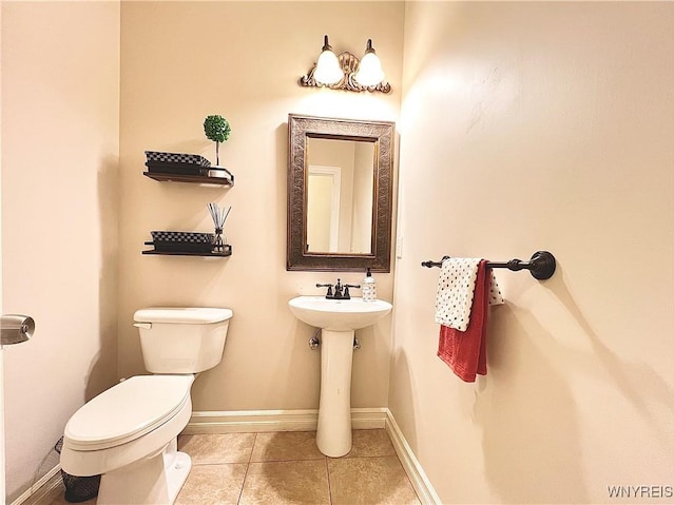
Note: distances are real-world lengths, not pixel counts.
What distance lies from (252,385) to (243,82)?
5.73 ft

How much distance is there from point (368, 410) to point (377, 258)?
0.94 meters

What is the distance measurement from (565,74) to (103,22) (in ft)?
6.54

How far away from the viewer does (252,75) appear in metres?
1.63

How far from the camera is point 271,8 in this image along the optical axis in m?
1.62

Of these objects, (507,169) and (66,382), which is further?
(66,382)

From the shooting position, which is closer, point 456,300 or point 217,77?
point 456,300

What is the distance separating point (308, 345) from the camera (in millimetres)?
1727

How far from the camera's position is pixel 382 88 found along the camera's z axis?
1.68 m

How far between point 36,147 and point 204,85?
0.83 metres

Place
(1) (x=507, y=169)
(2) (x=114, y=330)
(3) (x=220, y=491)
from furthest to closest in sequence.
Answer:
(2) (x=114, y=330) → (3) (x=220, y=491) → (1) (x=507, y=169)

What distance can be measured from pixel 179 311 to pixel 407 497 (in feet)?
4.58

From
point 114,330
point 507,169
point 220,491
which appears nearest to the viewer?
point 507,169

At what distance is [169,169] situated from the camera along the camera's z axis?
146 cm

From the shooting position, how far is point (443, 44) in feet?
4.02

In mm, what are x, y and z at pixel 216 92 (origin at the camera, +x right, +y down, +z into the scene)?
(-675, -900, 1620)

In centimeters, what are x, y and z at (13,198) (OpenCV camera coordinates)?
(-117, -19, 104)

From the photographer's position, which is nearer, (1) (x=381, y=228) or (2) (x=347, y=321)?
(2) (x=347, y=321)

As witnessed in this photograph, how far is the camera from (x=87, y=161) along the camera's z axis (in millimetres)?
1376

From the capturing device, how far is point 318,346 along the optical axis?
1708 millimetres

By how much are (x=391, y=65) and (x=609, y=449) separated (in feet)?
6.20

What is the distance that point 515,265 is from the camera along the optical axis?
2.29 feet

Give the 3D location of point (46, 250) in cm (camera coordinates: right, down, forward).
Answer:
(-118, -1, 118)
